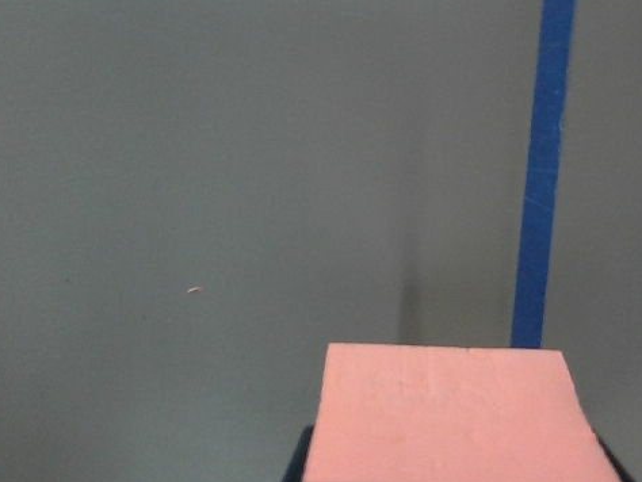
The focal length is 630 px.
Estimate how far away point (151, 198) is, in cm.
20.9
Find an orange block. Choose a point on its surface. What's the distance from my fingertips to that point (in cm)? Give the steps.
Where the fingertips would meet: at (445, 456), depth ≈ 16.0 cm
Orange block: at (451, 450), depth ≈ 12.1 cm
Forward = object depth - fingertip depth = 12.1 - 16.0 = -3.9 cm
Right of the fingertips ≈ -0.2 cm
Down from the fingertips ≈ -1.5 cm
Distance = √(forward² + right² + down²) = √((-3.9)² + (-0.2)² + (-1.5)²) = 4.2 cm
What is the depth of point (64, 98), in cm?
20.7
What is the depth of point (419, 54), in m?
0.197
